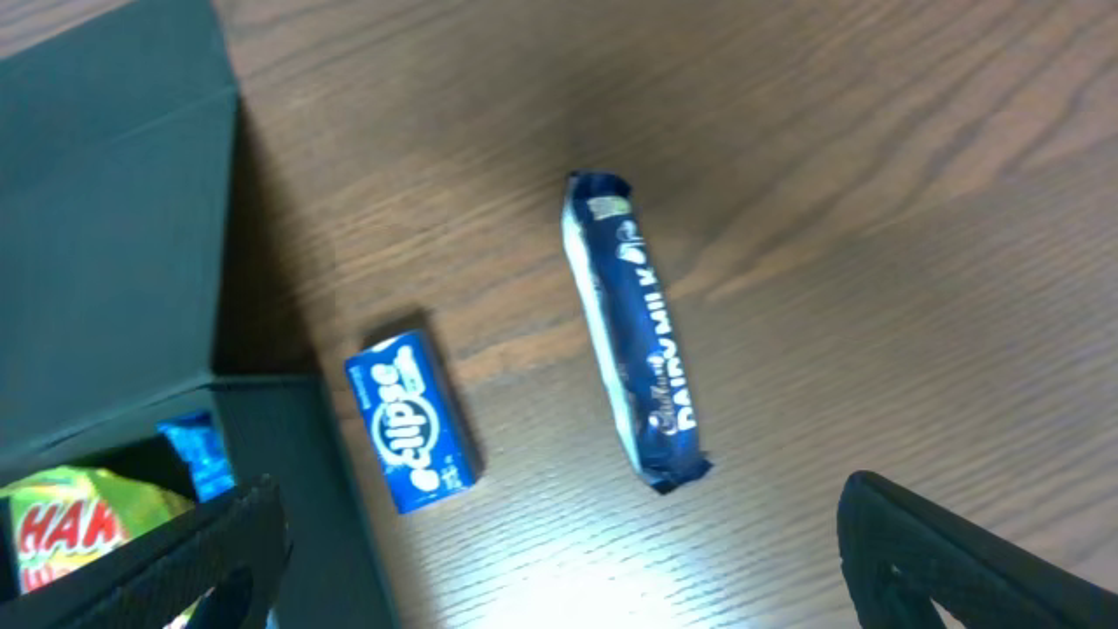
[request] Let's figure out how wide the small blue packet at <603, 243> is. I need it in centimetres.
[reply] Maybe 3.6 centimetres.
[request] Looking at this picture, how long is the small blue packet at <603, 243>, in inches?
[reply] Best guess, 5.7 inches.
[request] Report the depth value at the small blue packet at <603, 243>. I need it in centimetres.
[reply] Depth: 25.3 centimetres.
